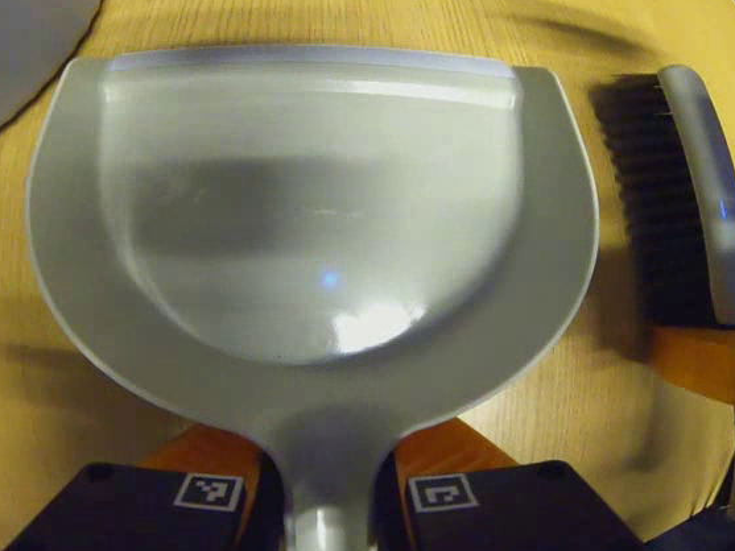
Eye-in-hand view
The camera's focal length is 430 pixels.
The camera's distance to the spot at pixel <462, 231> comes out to 5.6 inches.
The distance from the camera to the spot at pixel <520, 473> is 3.1 inches.
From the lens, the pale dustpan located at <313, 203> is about 5.3 inches away.
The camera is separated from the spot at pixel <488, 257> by 5.7 inches.
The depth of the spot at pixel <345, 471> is 4.0 inches.
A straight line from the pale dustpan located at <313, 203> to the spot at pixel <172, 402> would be 3.3 inches long.
